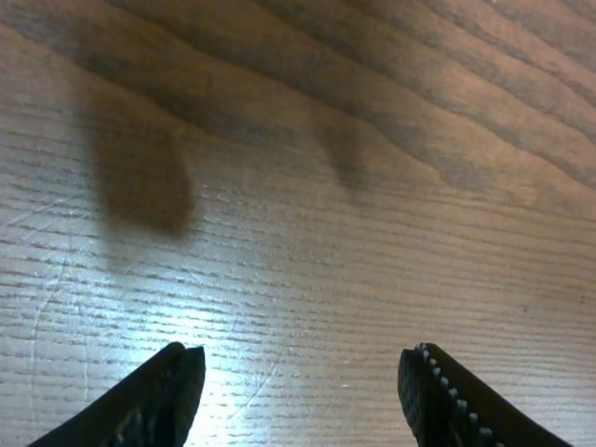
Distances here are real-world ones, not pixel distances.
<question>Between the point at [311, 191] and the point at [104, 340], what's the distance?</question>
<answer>79 mm</answer>
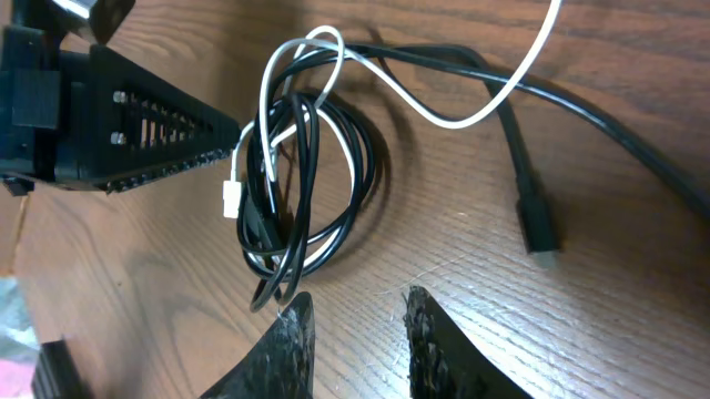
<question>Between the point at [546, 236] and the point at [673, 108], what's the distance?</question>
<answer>59 mm</answer>
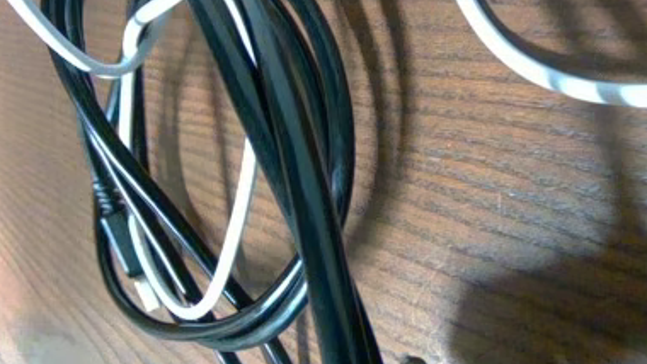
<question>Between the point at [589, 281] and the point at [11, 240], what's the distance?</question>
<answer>332 mm</answer>
